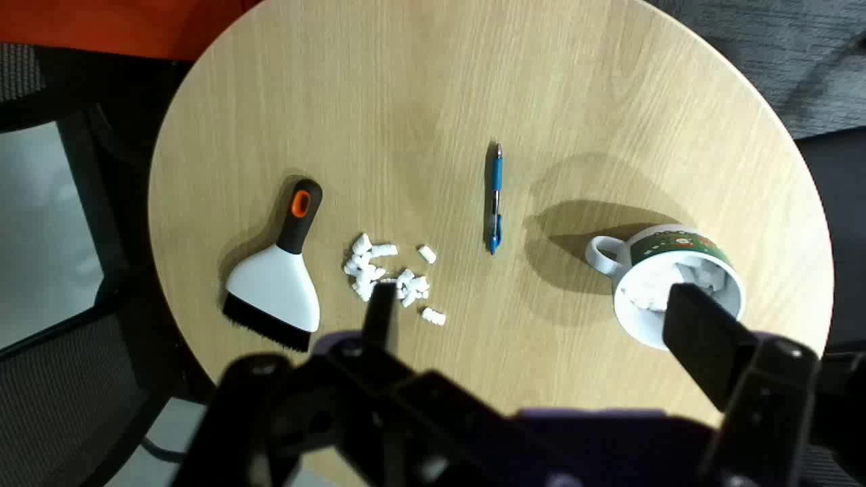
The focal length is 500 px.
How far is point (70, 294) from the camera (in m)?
1.558
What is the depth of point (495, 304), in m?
0.659
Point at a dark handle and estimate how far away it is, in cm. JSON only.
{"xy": [300, 218], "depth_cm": 62.2}
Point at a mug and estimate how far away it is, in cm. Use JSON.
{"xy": [682, 245], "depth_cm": 48.7}
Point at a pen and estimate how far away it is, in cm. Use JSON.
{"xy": [496, 187], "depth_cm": 57.0}
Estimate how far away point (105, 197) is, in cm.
163.9
